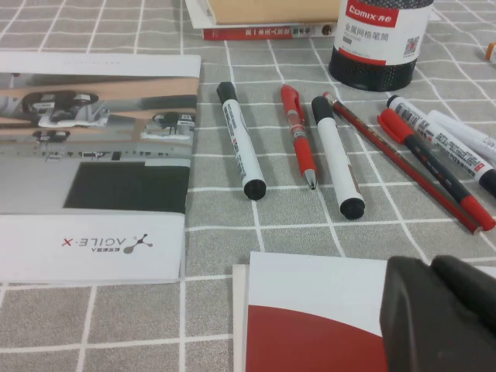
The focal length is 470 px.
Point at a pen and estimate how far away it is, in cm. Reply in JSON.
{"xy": [241, 139], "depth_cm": 36.0}
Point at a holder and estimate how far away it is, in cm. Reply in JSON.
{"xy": [380, 39], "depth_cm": 41.4}
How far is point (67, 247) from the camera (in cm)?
27.7
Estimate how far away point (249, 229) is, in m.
0.298
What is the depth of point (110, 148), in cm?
35.1
